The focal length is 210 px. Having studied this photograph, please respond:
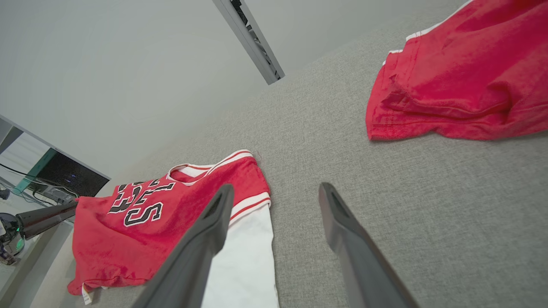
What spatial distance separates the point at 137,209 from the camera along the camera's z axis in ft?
0.864

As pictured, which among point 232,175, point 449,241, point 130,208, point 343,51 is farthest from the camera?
point 343,51

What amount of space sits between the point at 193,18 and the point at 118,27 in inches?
8.70

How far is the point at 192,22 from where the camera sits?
0.579 m

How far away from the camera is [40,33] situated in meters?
0.580

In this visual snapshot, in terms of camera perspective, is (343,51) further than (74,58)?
No

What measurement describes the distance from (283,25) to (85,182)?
156.9 centimetres

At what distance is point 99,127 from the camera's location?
0.828 metres

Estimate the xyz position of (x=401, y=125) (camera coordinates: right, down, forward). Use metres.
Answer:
(0.106, -0.023, 0.173)

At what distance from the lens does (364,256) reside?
0.209 feet

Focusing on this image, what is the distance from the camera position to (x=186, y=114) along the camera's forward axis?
2.590ft

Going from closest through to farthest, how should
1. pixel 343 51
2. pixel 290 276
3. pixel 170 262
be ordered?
pixel 170 262 → pixel 290 276 → pixel 343 51

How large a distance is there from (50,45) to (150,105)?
32.2 centimetres

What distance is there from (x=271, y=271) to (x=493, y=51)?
0.754 ft

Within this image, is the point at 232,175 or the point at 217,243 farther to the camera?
the point at 232,175

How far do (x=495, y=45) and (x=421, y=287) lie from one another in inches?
6.78

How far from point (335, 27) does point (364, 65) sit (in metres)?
0.393

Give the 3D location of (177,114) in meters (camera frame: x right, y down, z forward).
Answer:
(-0.361, -0.141, 0.789)

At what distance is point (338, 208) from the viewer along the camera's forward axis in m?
0.084

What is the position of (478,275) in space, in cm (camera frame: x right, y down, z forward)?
(11.0, 6.6, 10.7)

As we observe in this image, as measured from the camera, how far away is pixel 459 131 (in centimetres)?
14.8

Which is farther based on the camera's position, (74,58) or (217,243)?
(74,58)

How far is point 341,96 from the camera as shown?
0.842ft
